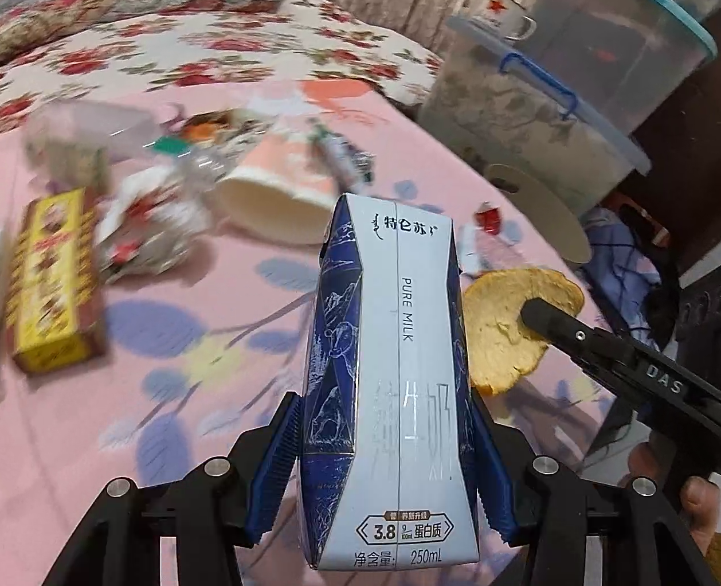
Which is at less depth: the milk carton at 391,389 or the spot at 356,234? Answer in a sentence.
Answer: The milk carton at 391,389 is in front.
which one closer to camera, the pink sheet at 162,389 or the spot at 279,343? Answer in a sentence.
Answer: I'd say the pink sheet at 162,389.
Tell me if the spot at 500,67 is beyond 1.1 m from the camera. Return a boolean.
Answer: False
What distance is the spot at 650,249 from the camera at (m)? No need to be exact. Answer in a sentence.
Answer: The spot at 650,249 sits about 0.73 m away.
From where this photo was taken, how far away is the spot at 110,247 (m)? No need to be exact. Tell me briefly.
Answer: About 0.16 m from the camera.
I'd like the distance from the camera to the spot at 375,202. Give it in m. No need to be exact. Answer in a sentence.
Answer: The spot at 375,202 sits about 0.12 m away.
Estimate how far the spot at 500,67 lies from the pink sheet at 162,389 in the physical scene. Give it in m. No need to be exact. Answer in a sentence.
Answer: It's about 0.64 m.
